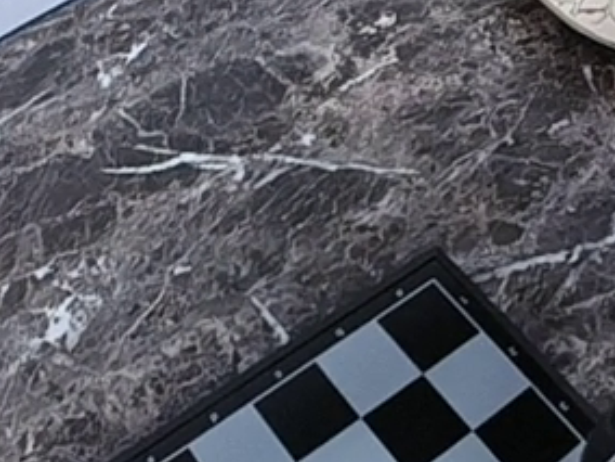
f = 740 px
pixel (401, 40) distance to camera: 17.4 inches
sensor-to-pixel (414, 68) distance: 16.7 inches
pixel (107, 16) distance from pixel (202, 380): 11.2 inches
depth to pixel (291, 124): 16.0 inches
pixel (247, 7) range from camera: 18.7 inches
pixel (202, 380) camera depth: 12.7 inches
